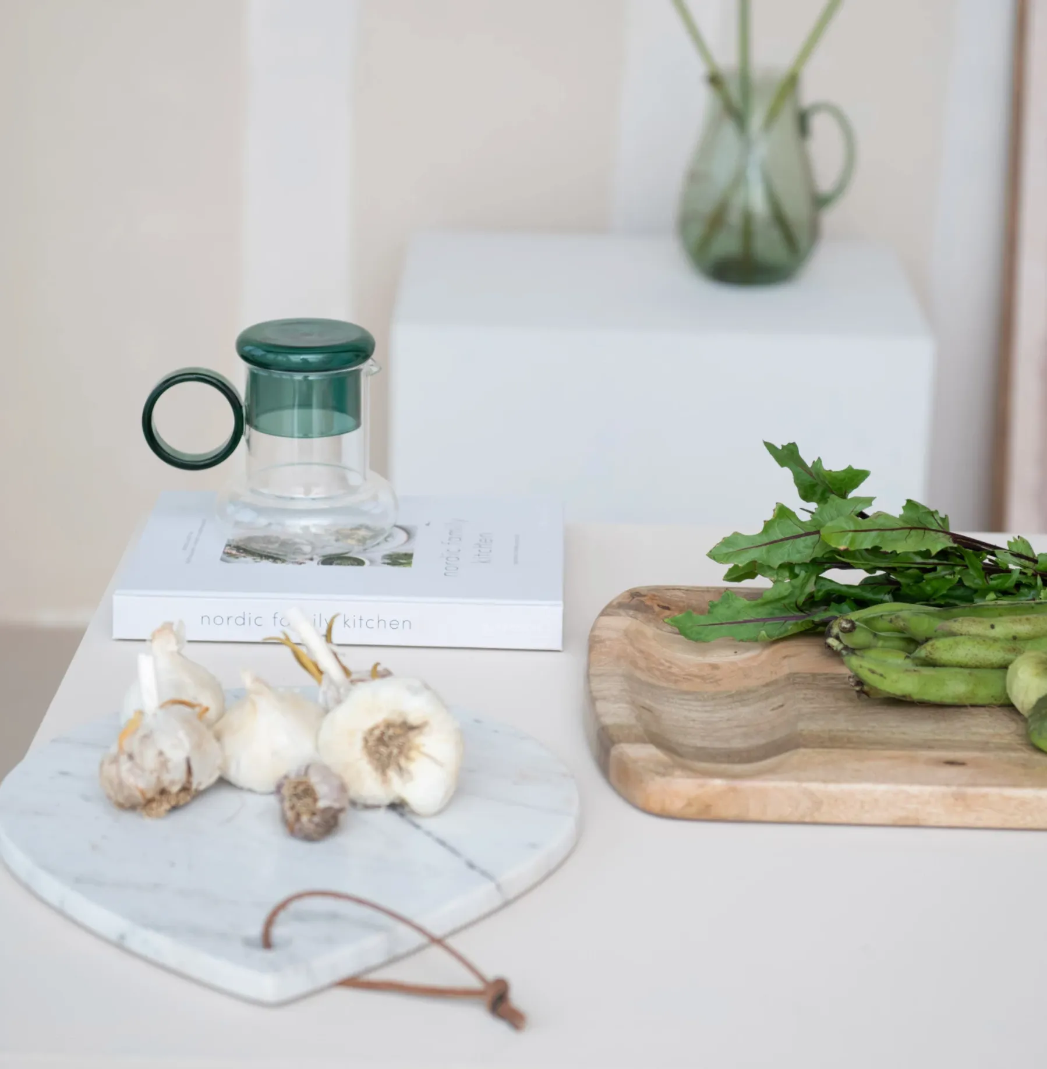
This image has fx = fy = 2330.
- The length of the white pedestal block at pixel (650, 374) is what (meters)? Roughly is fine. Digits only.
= 0.5
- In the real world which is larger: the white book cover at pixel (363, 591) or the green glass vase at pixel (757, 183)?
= white book cover
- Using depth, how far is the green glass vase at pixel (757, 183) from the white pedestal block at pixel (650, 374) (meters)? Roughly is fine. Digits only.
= 0.2
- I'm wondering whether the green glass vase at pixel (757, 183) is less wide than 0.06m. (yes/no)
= No
